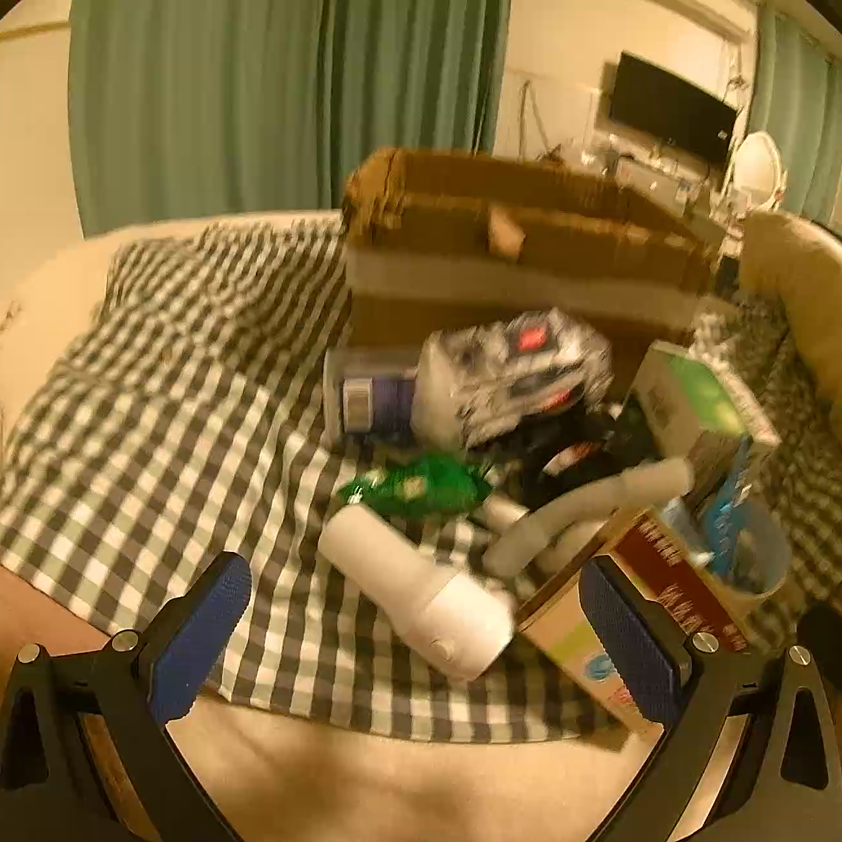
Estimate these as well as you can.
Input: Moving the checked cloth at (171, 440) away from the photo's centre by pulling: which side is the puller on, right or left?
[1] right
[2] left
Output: [2]
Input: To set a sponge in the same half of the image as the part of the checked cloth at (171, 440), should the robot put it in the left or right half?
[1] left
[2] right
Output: [1]
